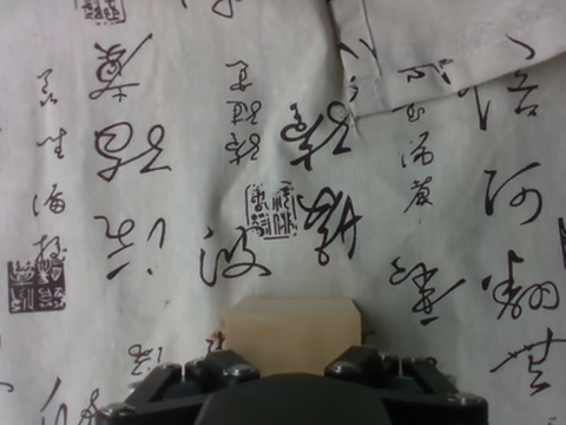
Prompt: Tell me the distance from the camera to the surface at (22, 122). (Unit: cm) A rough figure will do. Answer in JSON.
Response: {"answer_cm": 31}

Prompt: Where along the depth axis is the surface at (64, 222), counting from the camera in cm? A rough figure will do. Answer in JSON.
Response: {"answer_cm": 30}

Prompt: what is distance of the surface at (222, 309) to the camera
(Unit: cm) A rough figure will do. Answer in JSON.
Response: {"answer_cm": 29}

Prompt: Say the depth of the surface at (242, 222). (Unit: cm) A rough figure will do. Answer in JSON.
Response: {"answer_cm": 30}

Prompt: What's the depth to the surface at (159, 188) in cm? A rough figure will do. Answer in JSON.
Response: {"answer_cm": 30}

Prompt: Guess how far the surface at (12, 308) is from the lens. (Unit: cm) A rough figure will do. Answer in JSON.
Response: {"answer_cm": 30}

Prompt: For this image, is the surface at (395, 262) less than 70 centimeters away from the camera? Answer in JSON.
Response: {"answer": true}

